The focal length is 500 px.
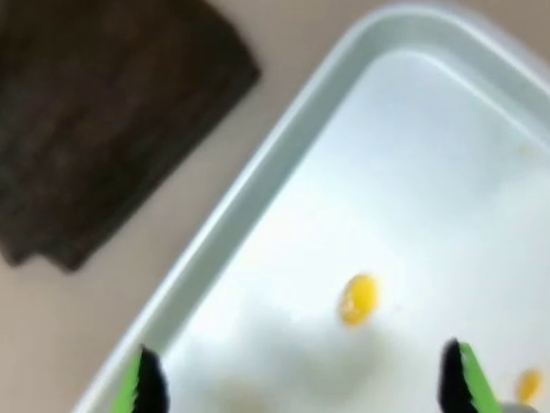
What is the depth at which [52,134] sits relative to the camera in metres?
0.240

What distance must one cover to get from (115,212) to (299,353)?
0.113 m

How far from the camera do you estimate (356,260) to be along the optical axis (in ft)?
0.809

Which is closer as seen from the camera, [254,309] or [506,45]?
[254,309]

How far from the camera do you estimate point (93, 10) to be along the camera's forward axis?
9.96 inches

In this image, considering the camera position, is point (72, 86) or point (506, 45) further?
point (506, 45)

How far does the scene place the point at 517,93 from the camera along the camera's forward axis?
25.3cm

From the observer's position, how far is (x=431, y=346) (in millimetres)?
242

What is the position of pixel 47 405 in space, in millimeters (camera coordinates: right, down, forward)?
(-117, 102, 230)

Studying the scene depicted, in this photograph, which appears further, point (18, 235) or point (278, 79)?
point (278, 79)

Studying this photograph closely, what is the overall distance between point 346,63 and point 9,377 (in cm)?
23.7

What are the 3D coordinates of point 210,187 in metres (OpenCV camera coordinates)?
(-0.032, -0.010, 0.250)

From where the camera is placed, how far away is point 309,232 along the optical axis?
247mm

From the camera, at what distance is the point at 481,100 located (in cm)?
26.3

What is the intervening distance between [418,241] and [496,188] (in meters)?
0.055

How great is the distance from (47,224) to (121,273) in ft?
0.145

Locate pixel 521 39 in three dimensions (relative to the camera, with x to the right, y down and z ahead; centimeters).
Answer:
(15.1, -10.3, 27.6)

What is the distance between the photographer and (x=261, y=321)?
23.9 centimetres

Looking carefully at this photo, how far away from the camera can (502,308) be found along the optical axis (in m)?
0.247

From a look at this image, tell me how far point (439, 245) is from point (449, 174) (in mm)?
38

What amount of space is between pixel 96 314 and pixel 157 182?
0.238ft
